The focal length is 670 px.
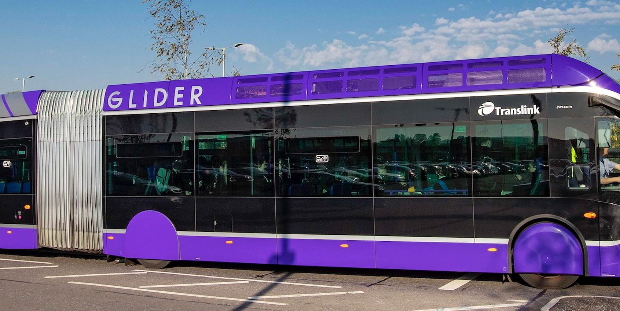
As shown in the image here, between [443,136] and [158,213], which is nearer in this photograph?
[443,136]

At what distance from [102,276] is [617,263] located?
8.48 meters

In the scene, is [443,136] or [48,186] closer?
[443,136]

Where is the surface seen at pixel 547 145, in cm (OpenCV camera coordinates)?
(341, -14, 957)

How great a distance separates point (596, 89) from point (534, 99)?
33.4 inches

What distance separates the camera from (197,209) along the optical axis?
12.0m

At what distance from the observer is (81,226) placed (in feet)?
43.4

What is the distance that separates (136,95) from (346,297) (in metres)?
5.80

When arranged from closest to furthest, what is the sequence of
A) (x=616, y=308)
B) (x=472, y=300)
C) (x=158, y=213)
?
(x=616, y=308) → (x=472, y=300) → (x=158, y=213)

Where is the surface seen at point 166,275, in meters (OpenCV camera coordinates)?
(-2.56, 2.14, 12.11)

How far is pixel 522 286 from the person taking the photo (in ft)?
33.1

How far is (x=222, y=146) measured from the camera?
38.8 ft

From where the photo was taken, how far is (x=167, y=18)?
23438mm

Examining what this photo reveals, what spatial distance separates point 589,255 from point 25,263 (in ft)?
35.3

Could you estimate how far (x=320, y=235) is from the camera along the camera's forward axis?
11.0m

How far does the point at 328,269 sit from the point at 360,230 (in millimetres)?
2127

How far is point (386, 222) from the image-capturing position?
412 inches

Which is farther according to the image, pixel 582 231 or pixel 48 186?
pixel 48 186

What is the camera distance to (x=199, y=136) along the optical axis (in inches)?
475

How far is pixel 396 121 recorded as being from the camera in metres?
10.5

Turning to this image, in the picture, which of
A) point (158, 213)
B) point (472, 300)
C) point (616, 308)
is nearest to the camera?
point (616, 308)

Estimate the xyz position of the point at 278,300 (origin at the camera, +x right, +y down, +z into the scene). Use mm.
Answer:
(-443, 2070, 9648)

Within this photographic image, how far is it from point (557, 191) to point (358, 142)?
3.08 meters
